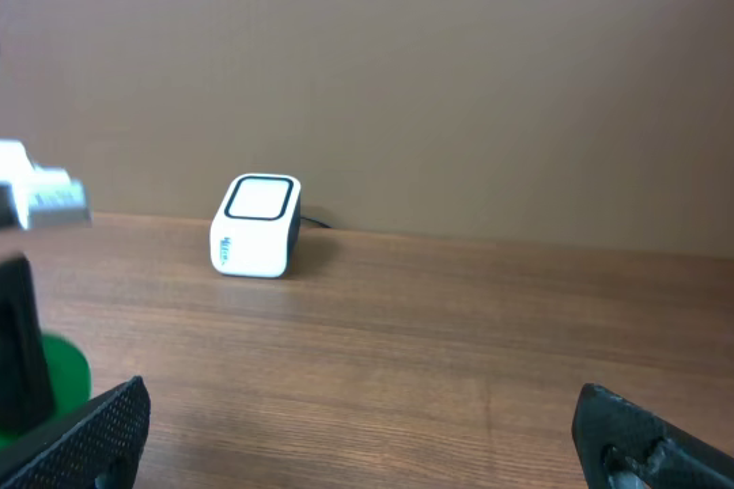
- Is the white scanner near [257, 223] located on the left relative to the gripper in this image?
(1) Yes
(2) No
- (1)
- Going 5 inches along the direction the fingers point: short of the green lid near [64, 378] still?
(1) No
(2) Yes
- (1)
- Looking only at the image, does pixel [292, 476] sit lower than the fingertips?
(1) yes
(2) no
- (1)
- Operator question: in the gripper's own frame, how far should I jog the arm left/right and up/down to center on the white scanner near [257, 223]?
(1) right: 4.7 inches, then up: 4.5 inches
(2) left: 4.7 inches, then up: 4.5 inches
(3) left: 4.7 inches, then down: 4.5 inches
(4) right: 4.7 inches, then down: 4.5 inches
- (3)
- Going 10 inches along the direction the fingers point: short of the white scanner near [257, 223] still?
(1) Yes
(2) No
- (1)
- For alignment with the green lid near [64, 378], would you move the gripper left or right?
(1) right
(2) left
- (2)
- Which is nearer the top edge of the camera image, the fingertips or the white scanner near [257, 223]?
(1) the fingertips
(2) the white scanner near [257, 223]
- (2)
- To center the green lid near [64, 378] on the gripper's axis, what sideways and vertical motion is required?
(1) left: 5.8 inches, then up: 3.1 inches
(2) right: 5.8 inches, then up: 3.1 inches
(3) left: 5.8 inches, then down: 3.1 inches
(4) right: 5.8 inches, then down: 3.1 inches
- (3)
